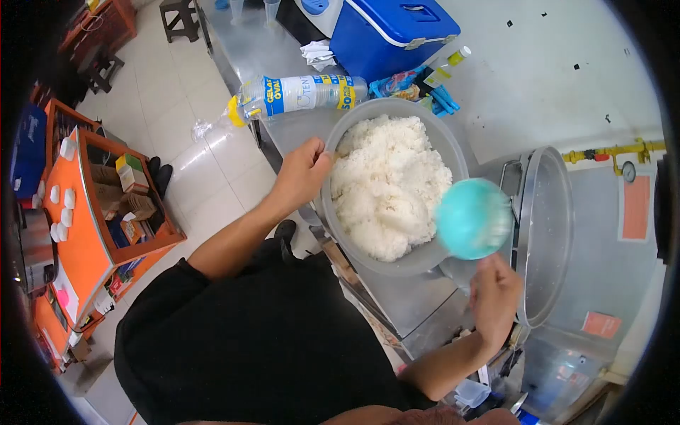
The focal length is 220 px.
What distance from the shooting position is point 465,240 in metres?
0.24

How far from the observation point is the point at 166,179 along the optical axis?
1113 mm

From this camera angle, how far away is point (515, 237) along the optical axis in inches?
12.17

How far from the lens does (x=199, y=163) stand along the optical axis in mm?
1182

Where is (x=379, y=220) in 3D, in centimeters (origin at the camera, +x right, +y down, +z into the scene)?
(7.0, 2.1, 41.3)

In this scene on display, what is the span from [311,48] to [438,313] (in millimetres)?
1038

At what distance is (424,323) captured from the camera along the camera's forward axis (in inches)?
27.07

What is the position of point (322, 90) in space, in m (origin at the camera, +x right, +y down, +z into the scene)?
(-0.052, -0.303, 0.488)

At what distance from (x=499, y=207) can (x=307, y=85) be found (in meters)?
0.48

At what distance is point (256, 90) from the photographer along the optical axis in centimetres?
44.1

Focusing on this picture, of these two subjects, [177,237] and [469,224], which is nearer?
[469,224]

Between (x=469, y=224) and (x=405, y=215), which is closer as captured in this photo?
(x=469, y=224)

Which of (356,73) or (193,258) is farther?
(356,73)

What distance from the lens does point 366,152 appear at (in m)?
0.41

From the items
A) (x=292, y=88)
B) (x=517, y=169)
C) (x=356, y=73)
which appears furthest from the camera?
(x=356, y=73)

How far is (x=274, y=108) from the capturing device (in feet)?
1.55

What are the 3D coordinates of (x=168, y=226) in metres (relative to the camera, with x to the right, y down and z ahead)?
(-1.061, 0.099, 1.006)

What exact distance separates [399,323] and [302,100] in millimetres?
736

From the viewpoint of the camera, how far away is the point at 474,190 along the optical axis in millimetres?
232

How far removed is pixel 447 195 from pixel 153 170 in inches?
66.62

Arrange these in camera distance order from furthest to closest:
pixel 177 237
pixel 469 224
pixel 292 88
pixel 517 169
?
pixel 177 237
pixel 292 88
pixel 517 169
pixel 469 224

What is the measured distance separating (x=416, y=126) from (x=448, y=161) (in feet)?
0.41

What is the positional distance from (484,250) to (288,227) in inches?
43.85
